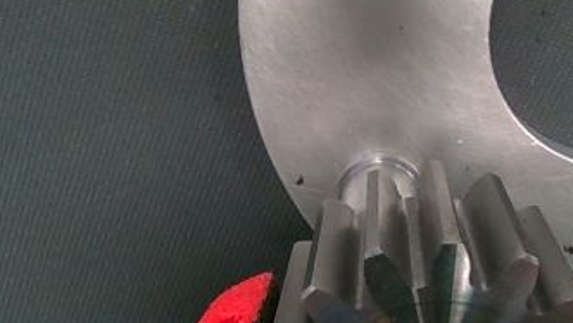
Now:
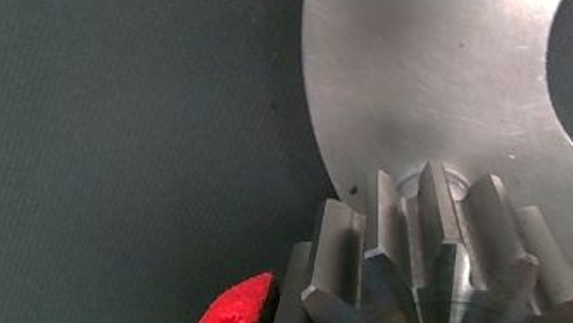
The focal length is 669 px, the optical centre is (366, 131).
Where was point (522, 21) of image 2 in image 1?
[462, 0]
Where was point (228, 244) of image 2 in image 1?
[179, 241]
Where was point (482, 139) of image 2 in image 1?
[428, 123]
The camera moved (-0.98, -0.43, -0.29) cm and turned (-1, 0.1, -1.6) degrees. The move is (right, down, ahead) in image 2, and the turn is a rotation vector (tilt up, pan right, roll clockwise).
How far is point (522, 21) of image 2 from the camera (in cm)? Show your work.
Same point in image 1: (462, 0)
Lens distortion: small
With the camera's turn undone = (462, 0) rotated by (1, -0.1, 1.6) degrees = (465, -9)
Parallax in x = 465 - 522 = -57 px
Pixels from centre = 465 - 366 = 99 px
Depth = (focal length * move right - pixels from centre * move ahead) / parallax = (669 * (-0.98) - 99 * (-0.29)) / (-57) = (-655.62 - (-28.71)) / (-57) = -626.91 / (-57) = 11.0 cm
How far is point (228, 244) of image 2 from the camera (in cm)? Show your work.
Same point in image 1: (179, 241)
Lens distortion: small
With the camera's turn undone = (179, 241) rotated by (1, -0.1, 1.6) degrees = (175, 224)
Parallax in x = 175 - 228 = -53 px
Pixels from centre = 175 - 366 = -191 px
Depth = (focal length * move right - pixels from centre * move ahead) / parallax = (669 * (-0.98) - (-191) * (-0.29)) / (-53) = (-655.62 - 55.39) / (-53) = -711.01 / (-53) = 13.4 cm
